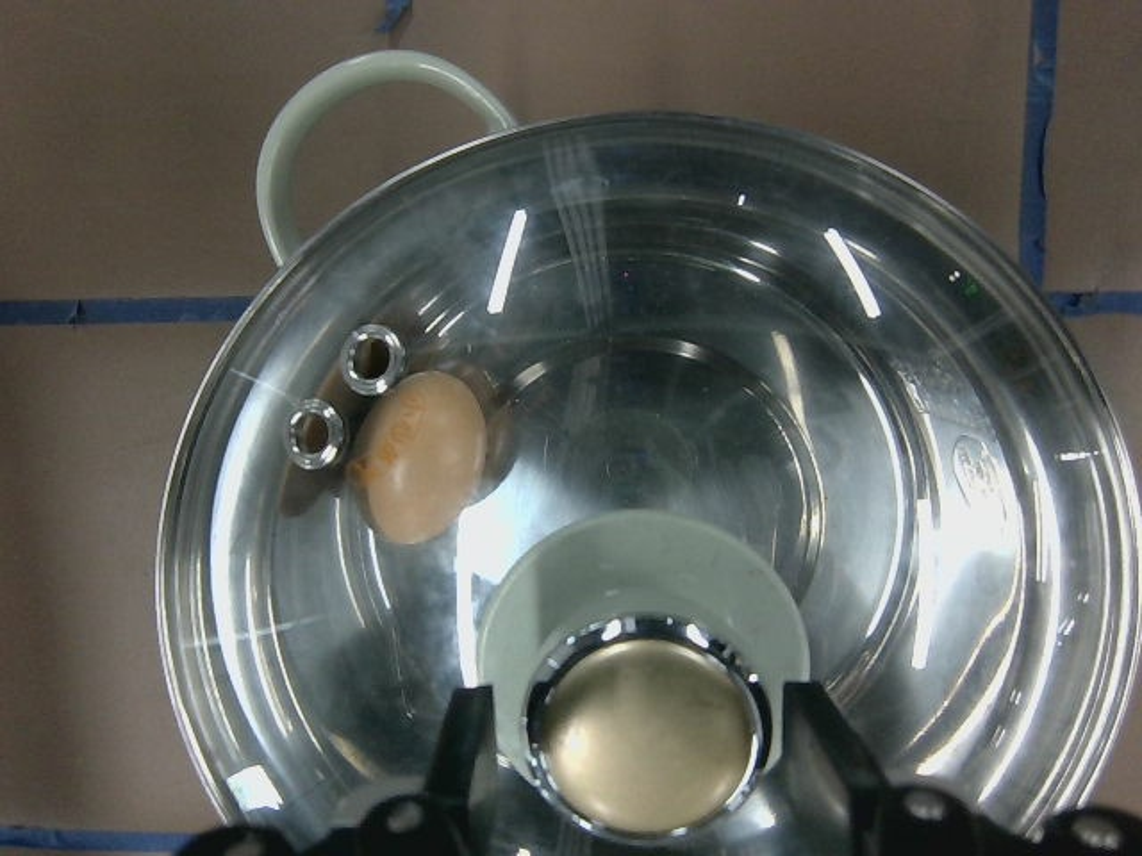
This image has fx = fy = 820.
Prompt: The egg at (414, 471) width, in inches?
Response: 1.7

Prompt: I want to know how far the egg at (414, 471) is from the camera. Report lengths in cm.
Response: 25.8

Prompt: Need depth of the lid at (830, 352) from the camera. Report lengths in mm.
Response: 256

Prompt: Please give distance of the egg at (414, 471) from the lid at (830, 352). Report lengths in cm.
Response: 13.4

